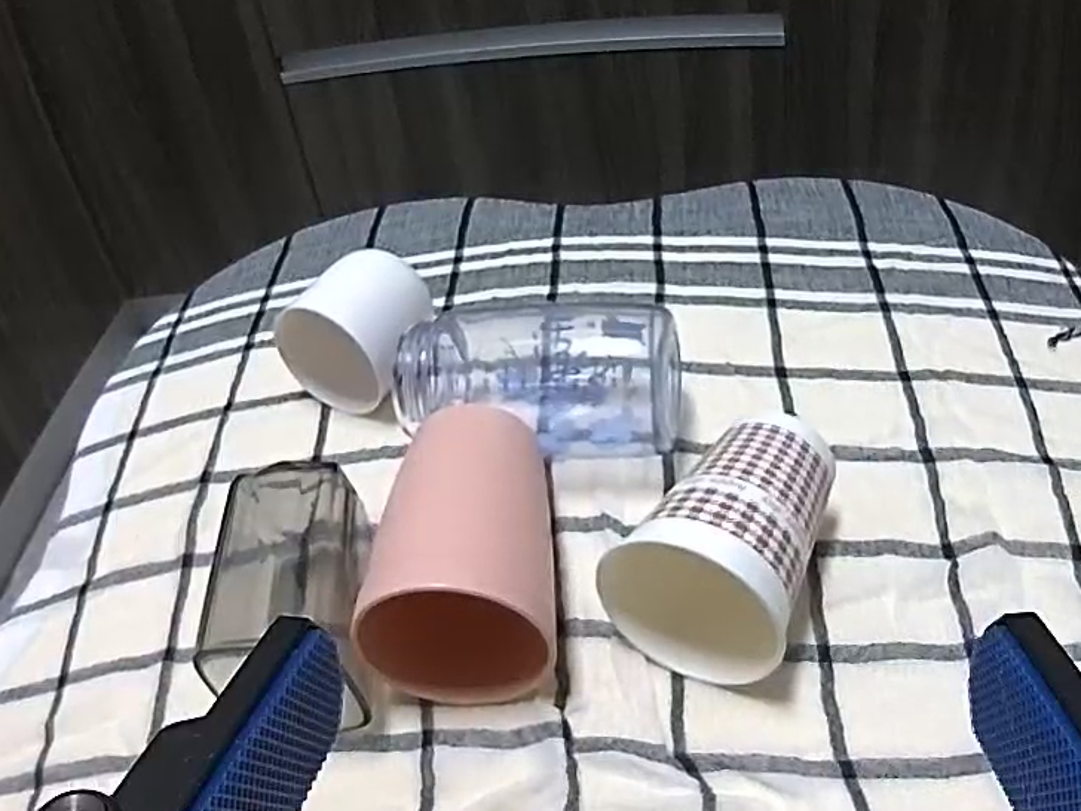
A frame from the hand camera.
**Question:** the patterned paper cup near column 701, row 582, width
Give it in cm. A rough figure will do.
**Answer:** 6

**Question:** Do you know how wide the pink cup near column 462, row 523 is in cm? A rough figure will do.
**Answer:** 7

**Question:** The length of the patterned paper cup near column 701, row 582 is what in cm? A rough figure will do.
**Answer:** 10

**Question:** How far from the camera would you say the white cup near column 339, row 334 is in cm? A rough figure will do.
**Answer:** 42

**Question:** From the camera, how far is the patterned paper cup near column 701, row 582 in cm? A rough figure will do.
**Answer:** 31

